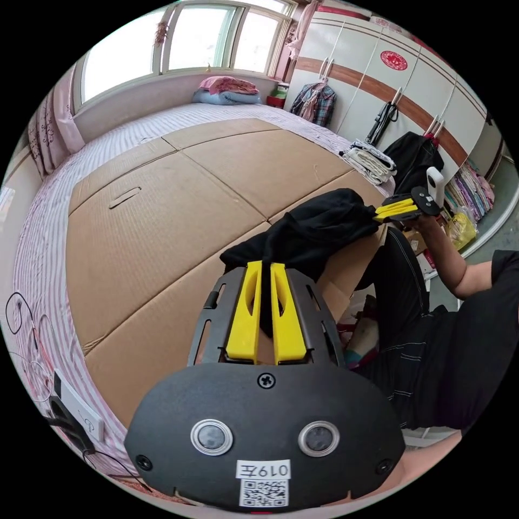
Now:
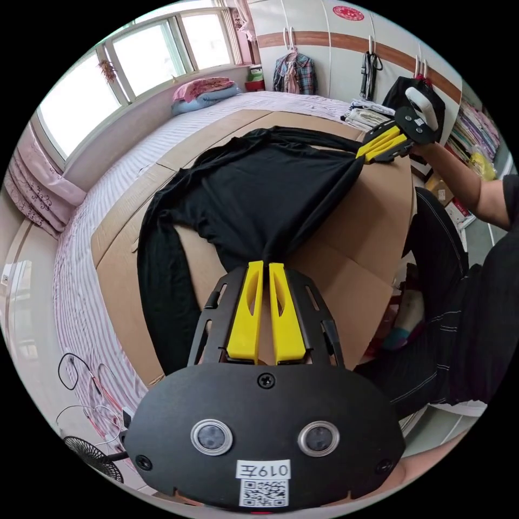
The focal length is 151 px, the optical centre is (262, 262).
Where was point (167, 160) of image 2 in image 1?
[172, 138]
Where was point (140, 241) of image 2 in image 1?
[120, 201]
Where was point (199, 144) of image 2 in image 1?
[206, 134]
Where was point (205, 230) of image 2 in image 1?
moved
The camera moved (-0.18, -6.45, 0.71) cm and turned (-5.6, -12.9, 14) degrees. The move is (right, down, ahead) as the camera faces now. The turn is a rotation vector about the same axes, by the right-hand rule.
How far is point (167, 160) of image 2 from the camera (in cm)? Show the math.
Match in image 1: (172, 138)
Lens distortion: too large to triangulate
Depth by eye ≈ 64.9 cm
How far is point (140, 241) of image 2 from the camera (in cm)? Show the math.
Match in image 1: (120, 201)
Lens distortion: too large to triangulate
Depth by eye ≈ 41.2 cm
